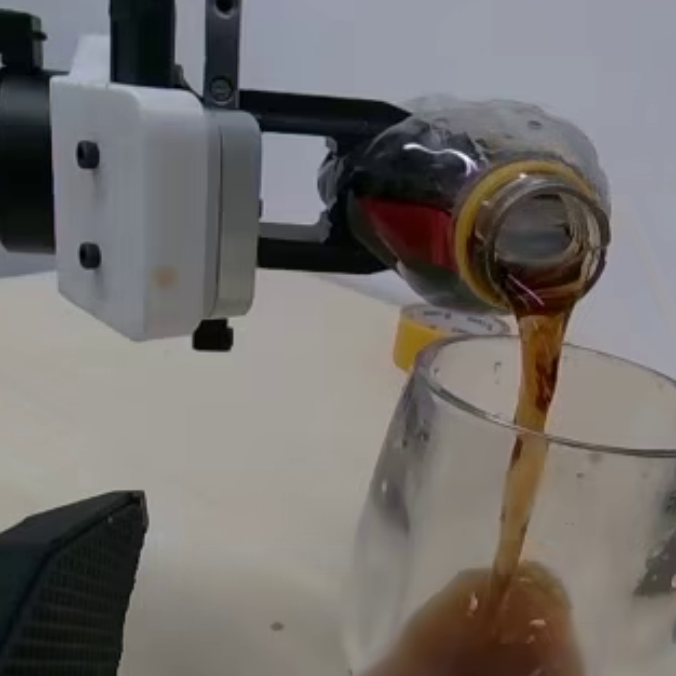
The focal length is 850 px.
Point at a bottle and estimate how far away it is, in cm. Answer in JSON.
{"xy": [476, 197], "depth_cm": 16.6}
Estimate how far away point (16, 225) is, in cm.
21.0
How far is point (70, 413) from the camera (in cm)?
50.2
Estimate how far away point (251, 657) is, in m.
0.330
